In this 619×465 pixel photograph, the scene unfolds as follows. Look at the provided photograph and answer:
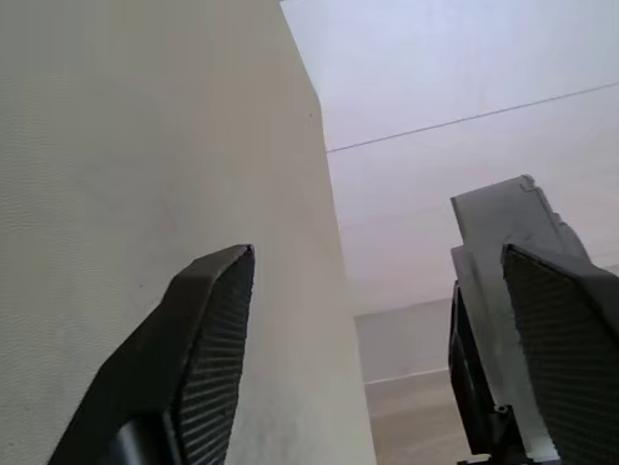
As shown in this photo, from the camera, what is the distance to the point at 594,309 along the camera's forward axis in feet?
0.230

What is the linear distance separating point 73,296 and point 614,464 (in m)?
0.128

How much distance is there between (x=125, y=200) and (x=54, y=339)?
63 mm

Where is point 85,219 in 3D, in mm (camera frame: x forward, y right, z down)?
(150, -68, -4)

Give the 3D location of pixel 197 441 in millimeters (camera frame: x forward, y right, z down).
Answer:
(68, -15, 29)

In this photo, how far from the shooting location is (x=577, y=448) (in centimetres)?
7.6

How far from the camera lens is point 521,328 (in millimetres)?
102

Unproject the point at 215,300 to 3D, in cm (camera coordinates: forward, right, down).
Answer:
(7.8, -1.5, 1.1)

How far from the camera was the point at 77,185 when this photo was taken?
5.94 inches

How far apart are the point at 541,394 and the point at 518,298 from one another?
0.020m

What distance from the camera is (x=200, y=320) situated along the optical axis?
0.072m

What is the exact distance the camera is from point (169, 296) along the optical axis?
7.8 centimetres

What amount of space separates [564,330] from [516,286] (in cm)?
2.4

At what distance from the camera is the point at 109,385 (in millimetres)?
64

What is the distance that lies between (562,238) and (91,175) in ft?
0.466

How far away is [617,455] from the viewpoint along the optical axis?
6.5 cm

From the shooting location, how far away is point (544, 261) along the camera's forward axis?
87mm
